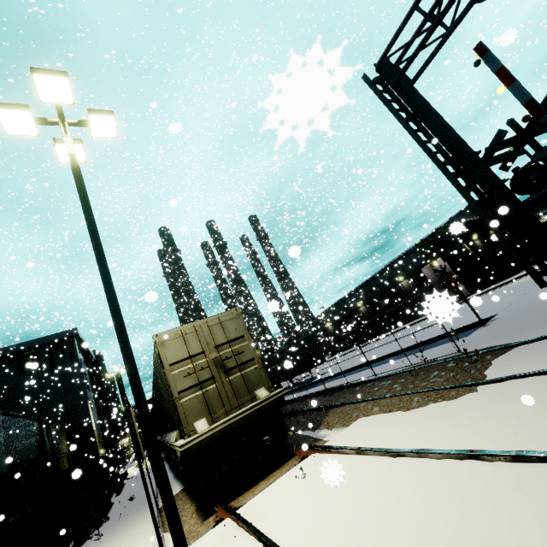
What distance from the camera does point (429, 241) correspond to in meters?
32.2

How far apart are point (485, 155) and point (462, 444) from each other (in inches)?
303

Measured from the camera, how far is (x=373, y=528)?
2.92m

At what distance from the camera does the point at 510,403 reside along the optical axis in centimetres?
403

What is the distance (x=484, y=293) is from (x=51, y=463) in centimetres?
3859

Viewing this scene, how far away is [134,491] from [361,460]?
1556 cm

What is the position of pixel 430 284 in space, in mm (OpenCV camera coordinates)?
(19138, 1304, 33375)

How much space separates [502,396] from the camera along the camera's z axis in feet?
14.3

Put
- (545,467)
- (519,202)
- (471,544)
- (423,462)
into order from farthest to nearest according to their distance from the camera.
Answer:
(519,202) > (423,462) > (545,467) > (471,544)

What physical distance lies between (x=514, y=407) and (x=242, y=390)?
564 centimetres

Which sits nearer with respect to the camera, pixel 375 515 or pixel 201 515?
pixel 375 515

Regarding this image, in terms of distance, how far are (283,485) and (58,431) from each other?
28.8 meters

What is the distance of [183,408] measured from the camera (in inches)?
263

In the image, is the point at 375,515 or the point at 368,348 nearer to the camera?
the point at 375,515

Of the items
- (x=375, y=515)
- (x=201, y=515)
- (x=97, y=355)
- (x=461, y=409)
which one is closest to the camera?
(x=375, y=515)

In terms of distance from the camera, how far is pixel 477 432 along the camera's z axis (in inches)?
146

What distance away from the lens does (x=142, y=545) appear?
6258mm

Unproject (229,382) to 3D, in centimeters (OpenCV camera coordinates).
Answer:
(-118, 293, 734)

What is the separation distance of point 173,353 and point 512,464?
6704 mm

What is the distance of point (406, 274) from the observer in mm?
35688

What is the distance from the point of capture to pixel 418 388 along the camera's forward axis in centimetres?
671

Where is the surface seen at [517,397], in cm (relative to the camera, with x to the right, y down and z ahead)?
(367, 186, 411)
